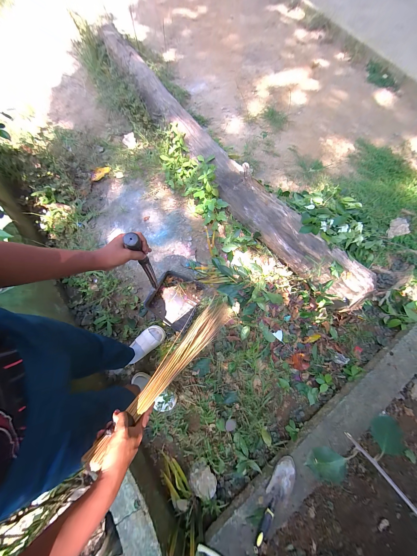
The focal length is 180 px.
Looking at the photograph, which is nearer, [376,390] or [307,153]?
[376,390]

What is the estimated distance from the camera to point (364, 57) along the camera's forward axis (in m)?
1.544

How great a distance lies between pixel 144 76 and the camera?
1280 mm

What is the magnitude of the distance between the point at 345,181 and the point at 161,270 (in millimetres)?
1394

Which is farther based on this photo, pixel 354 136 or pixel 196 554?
pixel 354 136

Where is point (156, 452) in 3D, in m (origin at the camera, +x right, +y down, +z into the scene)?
(-0.234, 0.780, 0.812)

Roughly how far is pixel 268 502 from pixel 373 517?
0.452m

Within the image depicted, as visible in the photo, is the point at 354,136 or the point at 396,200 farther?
the point at 354,136

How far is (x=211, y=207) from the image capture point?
3.485ft

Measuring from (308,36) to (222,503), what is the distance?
3379 mm

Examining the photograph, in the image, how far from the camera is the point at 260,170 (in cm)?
130.6

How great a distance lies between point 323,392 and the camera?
87.9cm

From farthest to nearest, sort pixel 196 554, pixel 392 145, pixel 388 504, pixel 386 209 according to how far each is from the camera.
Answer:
pixel 392 145 → pixel 386 209 → pixel 388 504 → pixel 196 554

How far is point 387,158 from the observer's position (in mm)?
1290

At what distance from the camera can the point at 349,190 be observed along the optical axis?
1.237 meters

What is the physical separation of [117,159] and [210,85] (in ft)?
3.686

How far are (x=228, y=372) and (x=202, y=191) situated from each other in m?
0.997

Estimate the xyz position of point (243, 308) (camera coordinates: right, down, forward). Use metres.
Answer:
(0.186, 0.164, 0.959)

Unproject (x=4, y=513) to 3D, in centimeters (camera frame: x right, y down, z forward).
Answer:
(-32.2, 37.2, 28.5)

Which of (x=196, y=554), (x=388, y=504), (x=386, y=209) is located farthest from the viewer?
(x=386, y=209)

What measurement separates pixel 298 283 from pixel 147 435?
3.490 feet

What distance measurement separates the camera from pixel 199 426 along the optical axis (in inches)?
33.80

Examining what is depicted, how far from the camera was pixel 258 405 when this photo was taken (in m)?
0.876
